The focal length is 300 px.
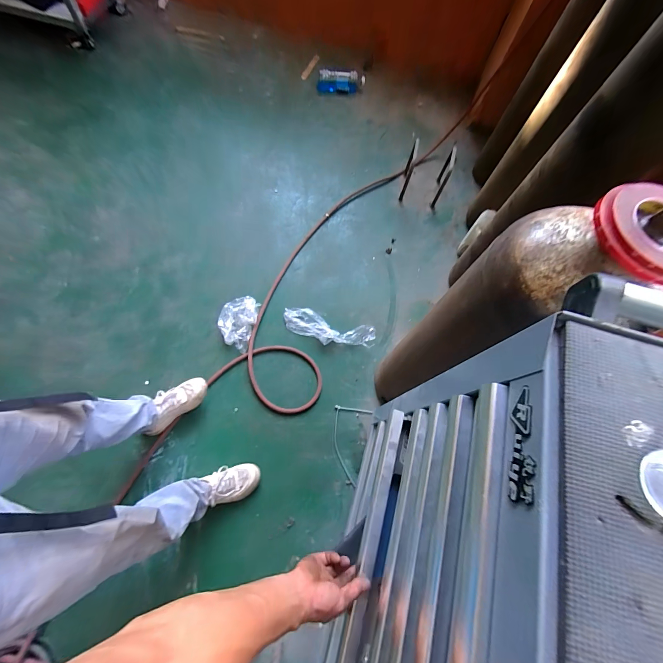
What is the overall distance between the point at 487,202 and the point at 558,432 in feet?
5.082

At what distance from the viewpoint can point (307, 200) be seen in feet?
5.584

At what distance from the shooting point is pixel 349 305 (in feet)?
4.678

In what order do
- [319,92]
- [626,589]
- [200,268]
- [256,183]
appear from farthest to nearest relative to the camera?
[319,92] → [256,183] → [200,268] → [626,589]

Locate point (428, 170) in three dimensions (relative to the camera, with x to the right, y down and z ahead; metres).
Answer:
(0.590, -0.979, 1.838)

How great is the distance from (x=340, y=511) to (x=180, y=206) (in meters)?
1.734

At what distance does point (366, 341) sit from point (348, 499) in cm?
63.3

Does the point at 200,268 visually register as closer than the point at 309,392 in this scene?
No

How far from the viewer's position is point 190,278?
1.434 metres

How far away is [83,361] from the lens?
4.070ft

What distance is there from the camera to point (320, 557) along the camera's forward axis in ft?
1.759

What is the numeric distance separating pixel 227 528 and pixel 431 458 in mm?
943

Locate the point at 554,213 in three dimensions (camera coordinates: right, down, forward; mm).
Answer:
(340, -179, 460)

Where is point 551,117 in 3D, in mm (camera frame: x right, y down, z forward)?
(812, -791, 1112)

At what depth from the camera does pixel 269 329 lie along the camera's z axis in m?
1.351

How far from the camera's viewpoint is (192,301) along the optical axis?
4.521ft

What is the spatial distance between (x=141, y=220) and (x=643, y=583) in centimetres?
193.9

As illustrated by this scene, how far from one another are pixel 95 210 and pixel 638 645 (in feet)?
7.012

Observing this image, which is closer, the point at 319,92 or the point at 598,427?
the point at 598,427

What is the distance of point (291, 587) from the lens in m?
0.443

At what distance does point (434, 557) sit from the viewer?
37.0 cm

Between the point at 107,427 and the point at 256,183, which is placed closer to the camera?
the point at 107,427

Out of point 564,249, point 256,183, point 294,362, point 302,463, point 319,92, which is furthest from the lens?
point 319,92
